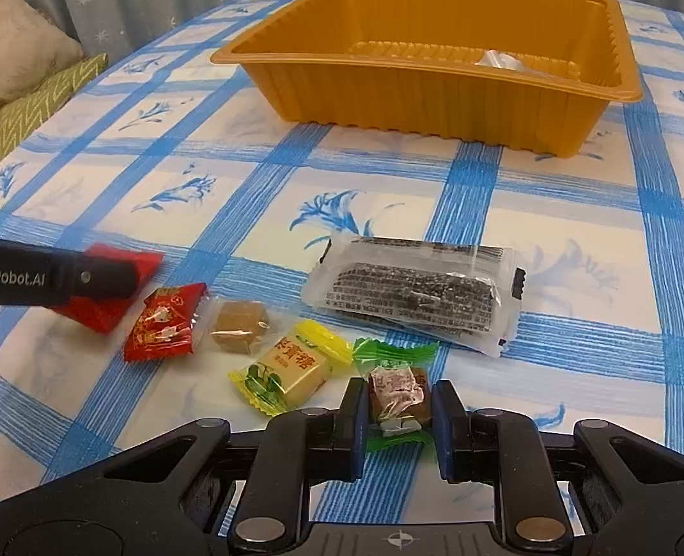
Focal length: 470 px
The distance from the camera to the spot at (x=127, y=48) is 102.2 cm.
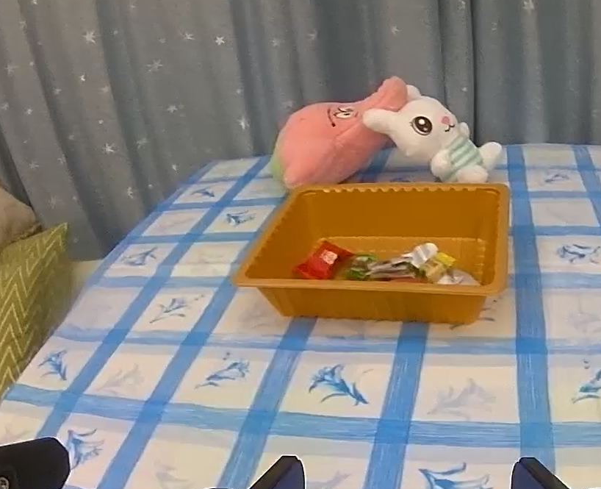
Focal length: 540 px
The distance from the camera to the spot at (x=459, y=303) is 49.7 cm.
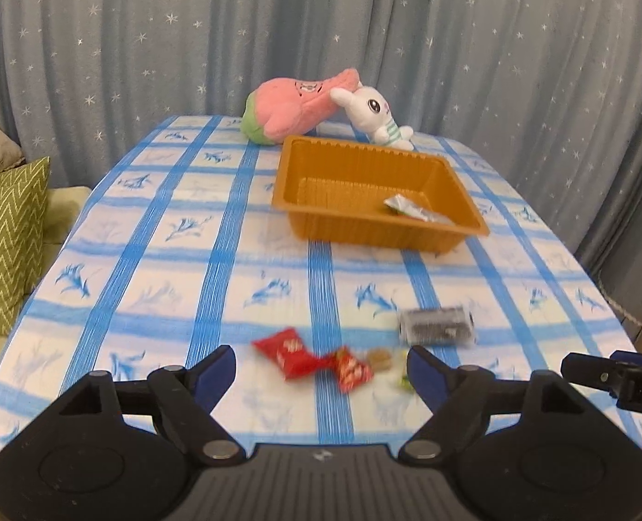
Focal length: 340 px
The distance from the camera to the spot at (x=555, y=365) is 31.6 cm.
